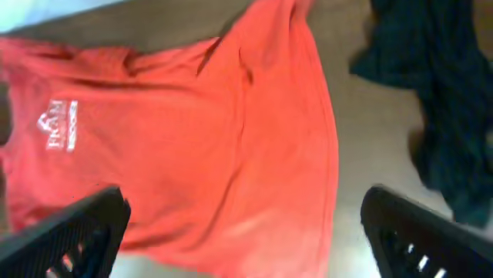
Say the move that gets the fingers lined up with the black garment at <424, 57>. Give it in meters. No need to be exact.
Answer: 0.26 right, 0.03 up
Relative to my gripper, is the cloth at <194, 123> on the left or the right?
Answer: left
Find the distance between the cloth at <194, 123> and the camera. Give it in meters. No need to be exact. Leave out the unit.
Answer: 0.45
Depth estimate for the black garment, please. Give it in meters. No need to be exact. Leave out the unit.
Answer: 0.36
